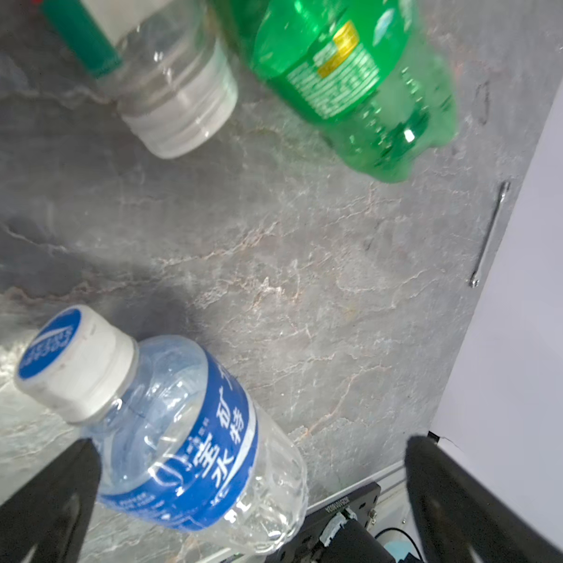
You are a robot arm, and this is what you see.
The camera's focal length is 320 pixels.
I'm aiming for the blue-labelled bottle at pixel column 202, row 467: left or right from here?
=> left
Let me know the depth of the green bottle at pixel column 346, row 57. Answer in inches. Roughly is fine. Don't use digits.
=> five inches
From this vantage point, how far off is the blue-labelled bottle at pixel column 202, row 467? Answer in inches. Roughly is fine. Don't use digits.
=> four inches
